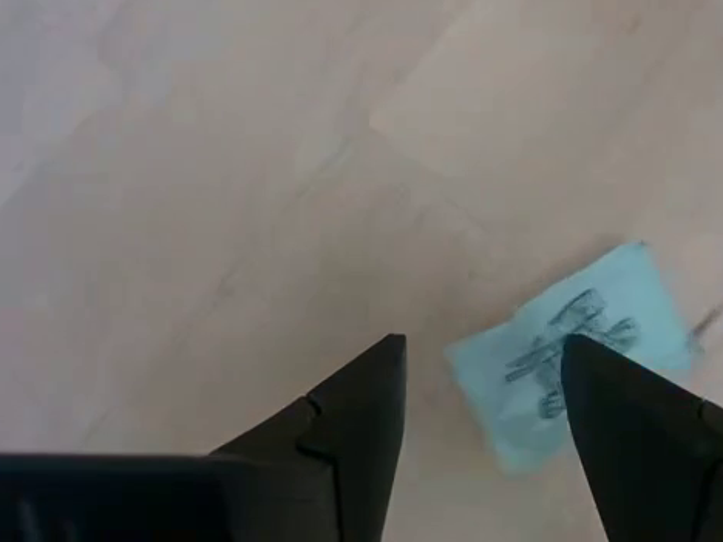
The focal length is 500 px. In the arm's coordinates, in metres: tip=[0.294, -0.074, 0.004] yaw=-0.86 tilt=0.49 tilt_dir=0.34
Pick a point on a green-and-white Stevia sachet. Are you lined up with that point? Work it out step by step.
Green-and-white Stevia sachet: pixel (543, 329)
Where the gripper would land: (445, 350)
Offset right in the picture ≈ 0.027 m
Offset up in the picture ≈ 0.005 m
Picture right, in the arm's axes = (cos(yaw), sin(yaw)) = (cos(-0.86), sin(-0.86)) = (0.652, -0.758)
Picture up, in the arm's axes = (-sin(yaw), cos(yaw)) = (0.758, 0.652)
Move = offset right × picture right + offset up × picture up = 0.027 × (0.652, -0.758) + 0.005 × (0.758, 0.652) = (0.021, -0.017) m
Goal = tip + move = (0.294, -0.074) + (0.021, -0.017) = (0.315, -0.091) m
Length of the move = √(0.021² + (-0.017)²) = 0.027 m
Lined up (within 0.02 m)? 0.027 ≥ 0.02, so no
